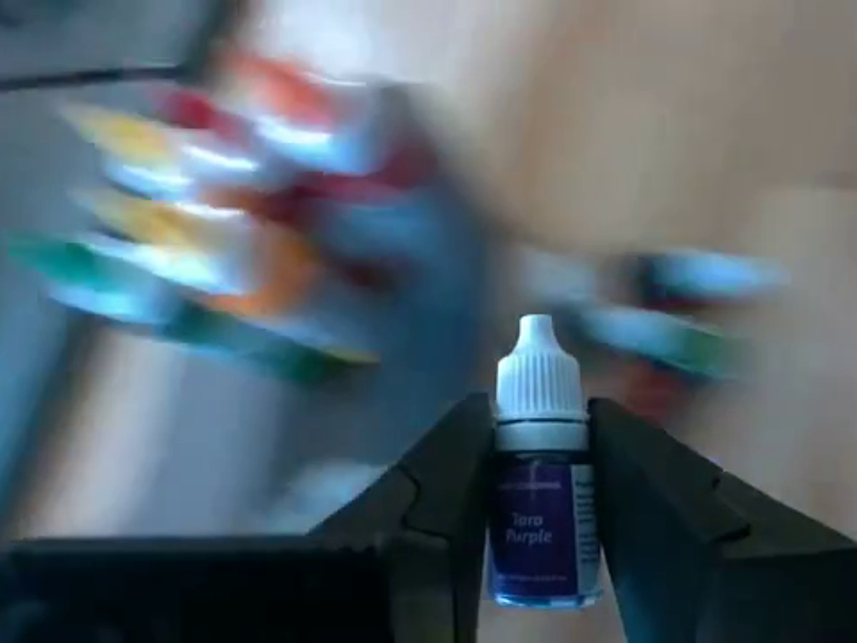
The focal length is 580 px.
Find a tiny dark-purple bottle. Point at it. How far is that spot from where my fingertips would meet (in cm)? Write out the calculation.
Where the fingertips would meet: pixel (552, 427), depth ≈ 11.0 cm
Tiny dark-purple bottle: pixel (543, 483), depth ≈ 8.7 cm
Ahead = object depth − fingertip depth = 8.7 − 11.0 = -2.3 cm
Right of the fingertips ≈ -0.3 cm
Down from the fingertips ≈ 0.5 cm
Total distance = √(ahead² + right² + down²) = √((-2.3)² + (-0.3)² + 0.5²) = 2.4 cm
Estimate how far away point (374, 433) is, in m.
0.244
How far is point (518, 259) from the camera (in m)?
0.243
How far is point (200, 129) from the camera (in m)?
0.189
